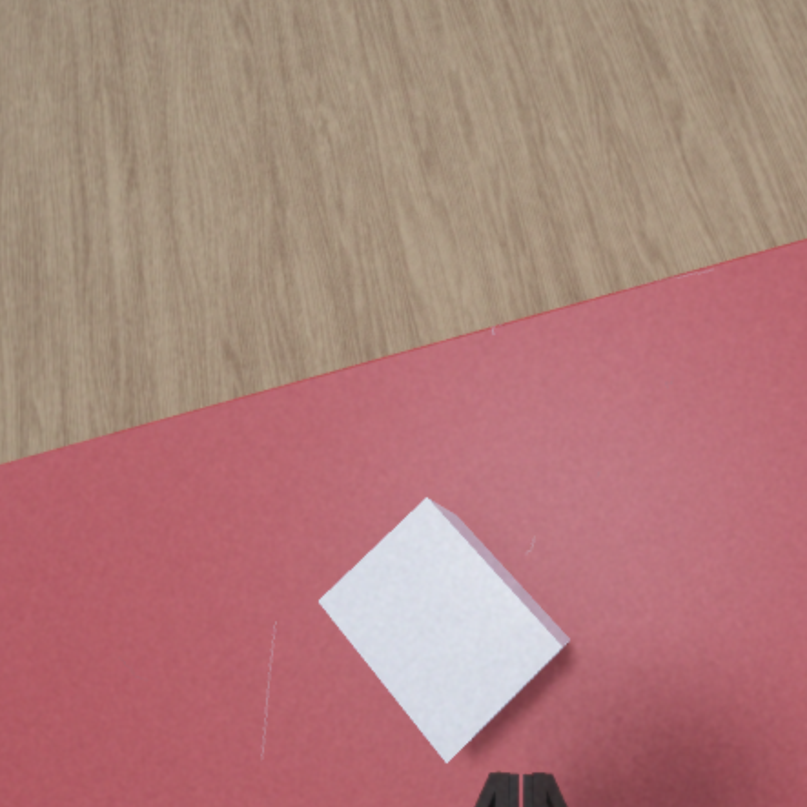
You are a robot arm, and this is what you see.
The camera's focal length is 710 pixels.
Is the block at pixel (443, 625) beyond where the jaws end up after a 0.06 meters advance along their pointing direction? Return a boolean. true
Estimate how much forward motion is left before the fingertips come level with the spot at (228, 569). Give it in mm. 141 millimeters
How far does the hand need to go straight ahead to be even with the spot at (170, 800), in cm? 10.5 centimeters
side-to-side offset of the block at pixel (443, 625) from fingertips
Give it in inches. left by 0.9 inches
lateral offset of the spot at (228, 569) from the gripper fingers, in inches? left by 4.5 inches
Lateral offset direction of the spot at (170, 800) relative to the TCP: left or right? left
